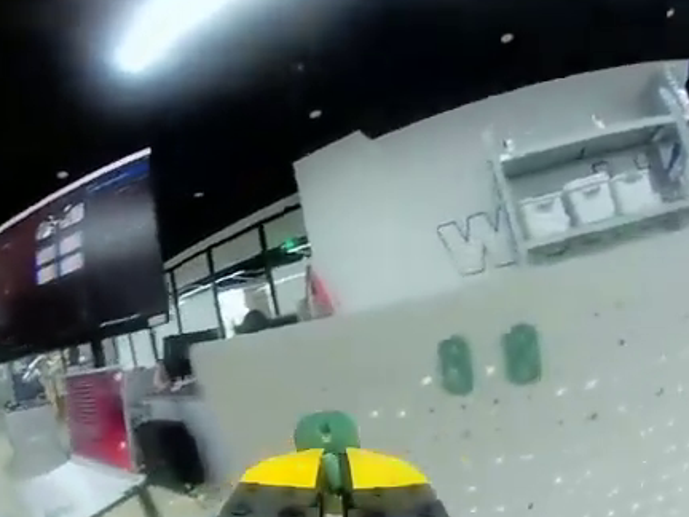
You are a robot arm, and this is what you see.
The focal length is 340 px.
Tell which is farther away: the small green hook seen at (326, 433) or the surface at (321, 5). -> surface at (321, 5)
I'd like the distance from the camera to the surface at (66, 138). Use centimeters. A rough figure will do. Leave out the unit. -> 181
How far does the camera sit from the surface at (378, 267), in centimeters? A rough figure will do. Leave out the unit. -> 284
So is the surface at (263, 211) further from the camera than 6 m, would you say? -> no
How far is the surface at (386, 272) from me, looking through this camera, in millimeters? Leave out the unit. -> 2810
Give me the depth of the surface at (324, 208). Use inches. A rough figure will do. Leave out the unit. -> 121
